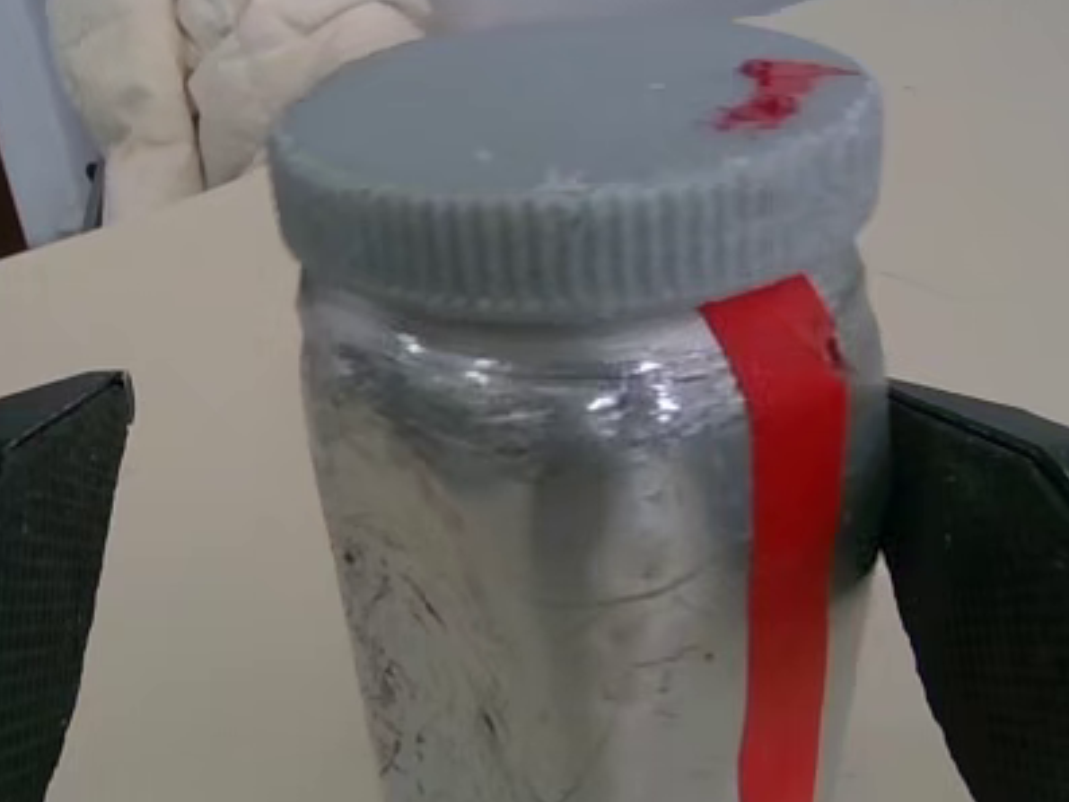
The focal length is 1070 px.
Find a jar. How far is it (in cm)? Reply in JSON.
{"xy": [601, 563], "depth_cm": 7.4}
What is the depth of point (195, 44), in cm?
98.1
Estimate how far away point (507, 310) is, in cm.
6.7
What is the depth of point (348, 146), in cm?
7.5
